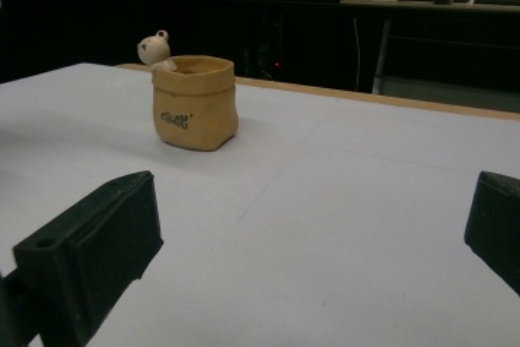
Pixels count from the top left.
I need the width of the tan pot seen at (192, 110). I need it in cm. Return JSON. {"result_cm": 7.7}
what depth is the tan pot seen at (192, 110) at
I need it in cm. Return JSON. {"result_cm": 28.7}
